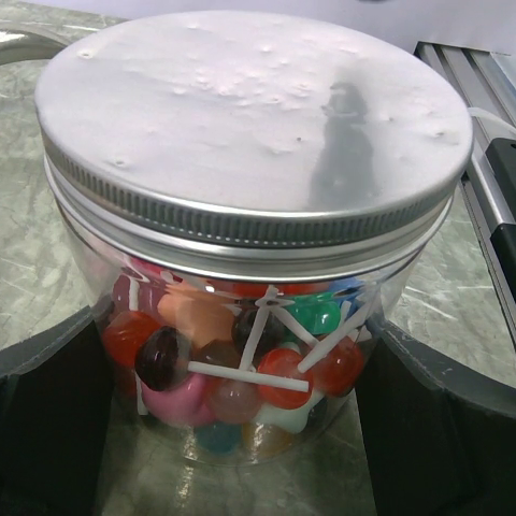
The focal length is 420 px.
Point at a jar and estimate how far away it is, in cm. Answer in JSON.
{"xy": [254, 169], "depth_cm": 6.1}
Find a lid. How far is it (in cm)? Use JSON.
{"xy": [254, 140], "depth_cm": 6.7}
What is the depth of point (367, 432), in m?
0.118
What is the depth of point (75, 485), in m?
0.099
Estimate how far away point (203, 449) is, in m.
0.121
